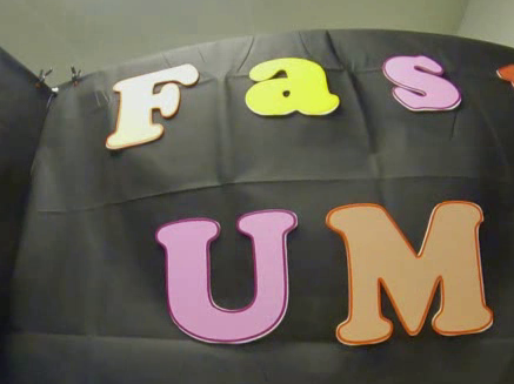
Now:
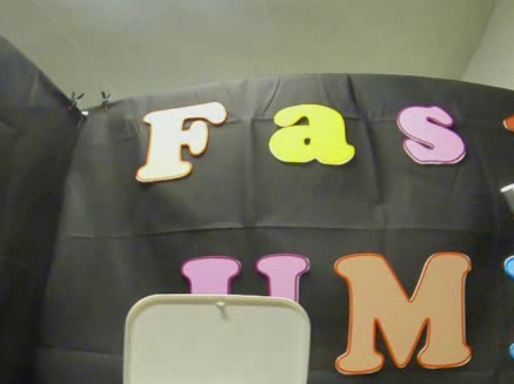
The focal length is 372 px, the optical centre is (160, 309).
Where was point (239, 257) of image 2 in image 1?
[218, 218]
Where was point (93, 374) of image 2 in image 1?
[66, 357]
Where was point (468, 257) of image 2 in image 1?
[479, 207]
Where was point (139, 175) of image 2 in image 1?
[109, 143]
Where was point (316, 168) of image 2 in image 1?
[299, 120]
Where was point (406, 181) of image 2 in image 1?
[399, 128]
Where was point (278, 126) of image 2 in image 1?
[253, 81]
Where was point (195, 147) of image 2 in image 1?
[167, 109]
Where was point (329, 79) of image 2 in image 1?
[306, 35]
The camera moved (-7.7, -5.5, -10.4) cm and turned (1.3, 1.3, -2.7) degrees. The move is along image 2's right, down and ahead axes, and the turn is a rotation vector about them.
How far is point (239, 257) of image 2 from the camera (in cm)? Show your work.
In image 1: (218, 218)
Lens distortion: too large to triangulate
Depth ≈ 91.3 cm
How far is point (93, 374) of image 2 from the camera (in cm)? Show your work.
In image 1: (66, 357)
Lens distortion: too large to triangulate
Depth ≈ 98.6 cm
